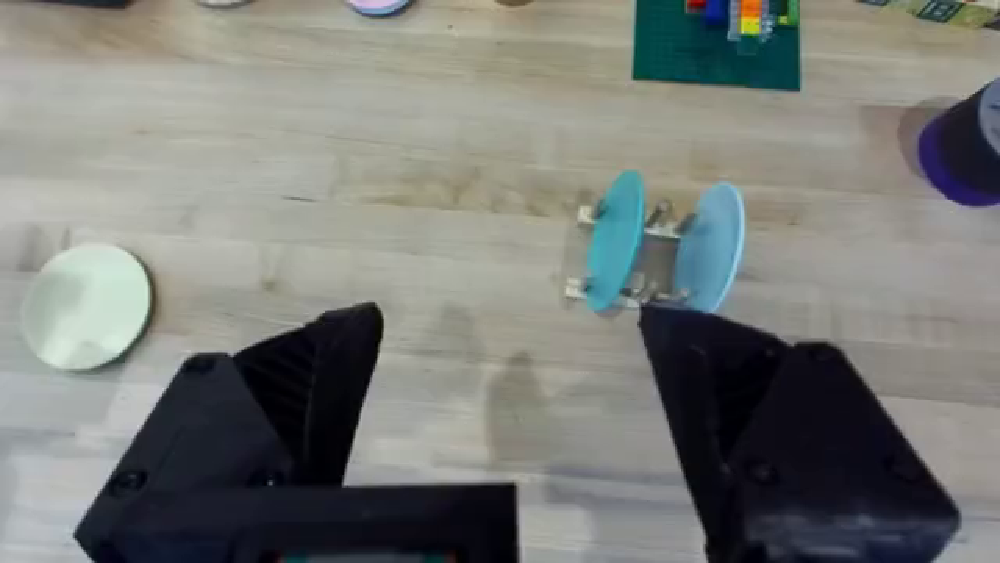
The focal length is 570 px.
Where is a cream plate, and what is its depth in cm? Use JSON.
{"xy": [86, 305], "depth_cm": 52.1}
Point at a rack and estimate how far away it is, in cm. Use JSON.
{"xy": [653, 268], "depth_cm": 51.4}
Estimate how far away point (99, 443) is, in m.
0.494
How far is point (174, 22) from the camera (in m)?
0.586
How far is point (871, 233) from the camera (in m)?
0.517
